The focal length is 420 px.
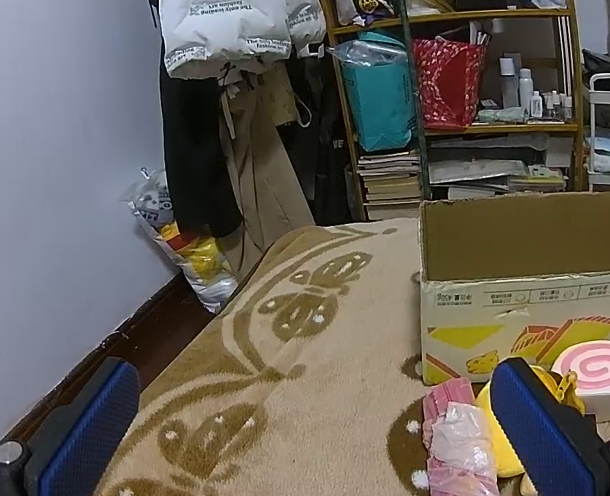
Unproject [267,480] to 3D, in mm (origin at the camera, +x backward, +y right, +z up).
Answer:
(-293, -31, -184)

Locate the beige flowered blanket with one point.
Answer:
[254,409]

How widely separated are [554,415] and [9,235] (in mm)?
1130

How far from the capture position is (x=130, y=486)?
30.5 centimetres

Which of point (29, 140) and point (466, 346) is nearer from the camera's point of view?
point (466, 346)

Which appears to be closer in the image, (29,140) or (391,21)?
(29,140)

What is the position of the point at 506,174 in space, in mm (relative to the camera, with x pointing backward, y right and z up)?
(-1100, 585, 211)

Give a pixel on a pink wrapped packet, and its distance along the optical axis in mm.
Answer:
(460, 469), 237 mm

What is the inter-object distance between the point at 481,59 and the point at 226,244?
90.4 centimetres

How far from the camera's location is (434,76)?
1.022 metres

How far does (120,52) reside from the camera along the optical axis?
1.109 m

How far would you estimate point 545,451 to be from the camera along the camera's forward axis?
0.072 meters

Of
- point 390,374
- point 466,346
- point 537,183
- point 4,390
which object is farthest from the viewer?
point 537,183

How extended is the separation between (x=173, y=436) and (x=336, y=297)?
0.810ft

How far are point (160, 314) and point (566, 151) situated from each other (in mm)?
1370

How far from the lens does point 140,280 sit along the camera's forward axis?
1258mm

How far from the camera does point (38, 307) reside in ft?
3.101

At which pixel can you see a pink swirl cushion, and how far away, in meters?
[602, 381], 0.241 meters

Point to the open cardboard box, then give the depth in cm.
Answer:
(545, 300), 27.1 cm

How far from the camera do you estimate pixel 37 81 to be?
0.888 metres

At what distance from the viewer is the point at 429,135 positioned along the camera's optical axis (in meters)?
1.150
